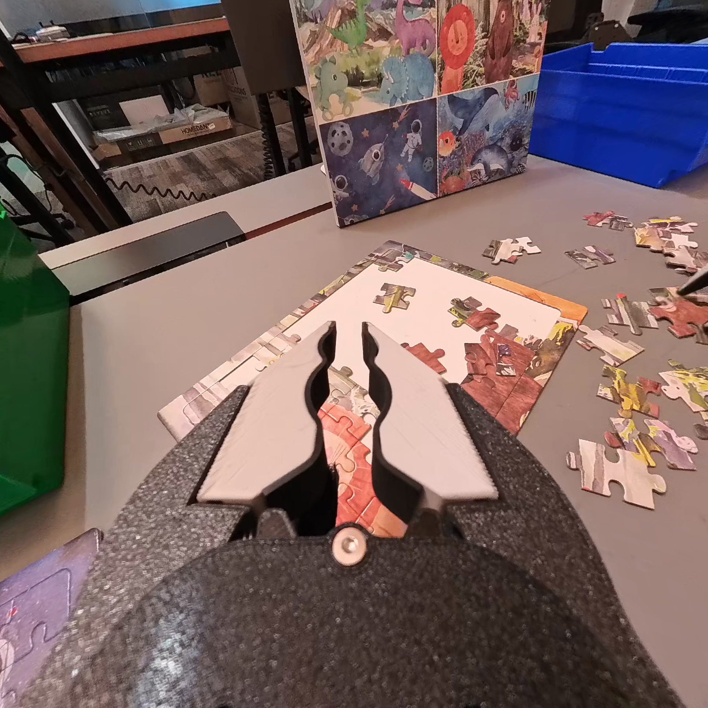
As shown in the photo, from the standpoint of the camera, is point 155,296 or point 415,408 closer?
point 415,408

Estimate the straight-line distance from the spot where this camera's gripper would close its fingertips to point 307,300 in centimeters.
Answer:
16.4

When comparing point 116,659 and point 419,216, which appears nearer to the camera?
point 116,659

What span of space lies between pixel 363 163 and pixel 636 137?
13.40 inches

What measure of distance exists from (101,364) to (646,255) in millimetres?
536

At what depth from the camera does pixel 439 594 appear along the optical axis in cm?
4.6

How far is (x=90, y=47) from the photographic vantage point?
1.000 meters

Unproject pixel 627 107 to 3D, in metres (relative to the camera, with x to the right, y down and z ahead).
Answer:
(0.332, -0.299, 0.361)

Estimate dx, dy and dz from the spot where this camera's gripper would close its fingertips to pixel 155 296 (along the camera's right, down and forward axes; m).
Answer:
(-0.223, -0.050, 0.181)

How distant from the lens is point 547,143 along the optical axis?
0.458 meters

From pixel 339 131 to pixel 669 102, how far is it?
0.367 metres

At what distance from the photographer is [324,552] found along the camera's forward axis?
0.051 meters

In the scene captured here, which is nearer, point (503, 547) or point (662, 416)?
point (503, 547)

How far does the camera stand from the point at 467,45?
0.335 m

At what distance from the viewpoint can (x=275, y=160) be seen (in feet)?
5.568

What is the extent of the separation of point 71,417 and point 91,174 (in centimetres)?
130.2

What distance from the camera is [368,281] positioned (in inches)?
12.38

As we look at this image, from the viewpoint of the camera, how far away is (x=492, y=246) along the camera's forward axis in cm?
33.1

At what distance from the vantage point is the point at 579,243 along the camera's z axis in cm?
32.1

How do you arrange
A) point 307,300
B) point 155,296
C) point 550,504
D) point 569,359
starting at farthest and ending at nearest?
point 155,296 > point 307,300 > point 569,359 > point 550,504

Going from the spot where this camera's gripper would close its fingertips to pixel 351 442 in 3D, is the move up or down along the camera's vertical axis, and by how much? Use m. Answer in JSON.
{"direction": "down", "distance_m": 0.075}

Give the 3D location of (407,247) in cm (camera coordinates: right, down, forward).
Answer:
(6.3, -12.4, 34.7)

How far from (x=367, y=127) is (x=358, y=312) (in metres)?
0.227

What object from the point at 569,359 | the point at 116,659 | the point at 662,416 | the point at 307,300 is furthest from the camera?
the point at 307,300

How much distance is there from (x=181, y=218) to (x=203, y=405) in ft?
1.212

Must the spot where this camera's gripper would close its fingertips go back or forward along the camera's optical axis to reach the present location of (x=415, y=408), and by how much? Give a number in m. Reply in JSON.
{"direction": "back", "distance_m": 0.067}

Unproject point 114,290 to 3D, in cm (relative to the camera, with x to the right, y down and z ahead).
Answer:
(-29.5, -7.9, 36.5)
